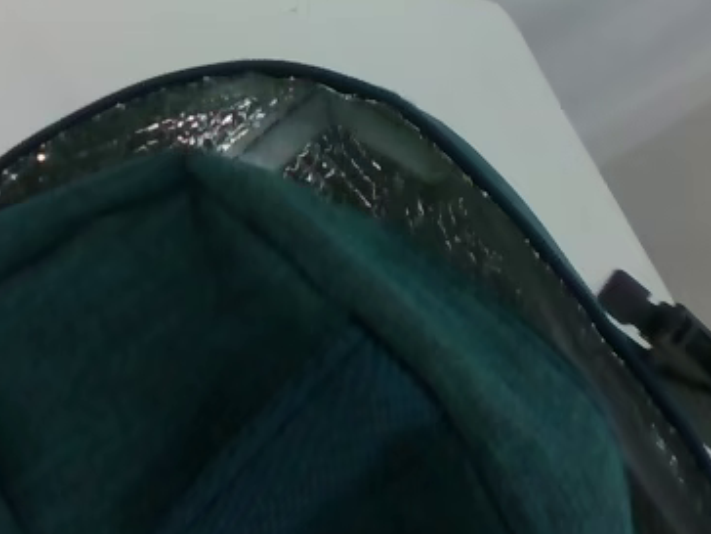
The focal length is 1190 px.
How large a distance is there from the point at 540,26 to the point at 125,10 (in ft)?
1.774

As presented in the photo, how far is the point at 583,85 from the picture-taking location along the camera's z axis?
1.202 metres

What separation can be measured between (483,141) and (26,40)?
369 millimetres

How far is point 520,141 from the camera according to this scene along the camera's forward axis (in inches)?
31.53

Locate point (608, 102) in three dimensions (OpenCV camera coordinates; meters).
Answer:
(0.277, -0.181, 1.317)

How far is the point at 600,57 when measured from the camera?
3.745 ft

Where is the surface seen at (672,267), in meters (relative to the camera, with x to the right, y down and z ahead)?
(0.421, -0.001, 1.613)

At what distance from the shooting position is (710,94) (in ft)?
4.956

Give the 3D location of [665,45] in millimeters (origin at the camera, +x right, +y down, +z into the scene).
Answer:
(309, -222, 1205)

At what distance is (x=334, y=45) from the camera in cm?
64.7

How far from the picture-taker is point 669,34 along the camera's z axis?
117.0 centimetres

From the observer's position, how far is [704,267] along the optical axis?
1.594 m

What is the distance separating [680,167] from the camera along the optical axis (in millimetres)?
1583

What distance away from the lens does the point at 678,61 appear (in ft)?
4.226
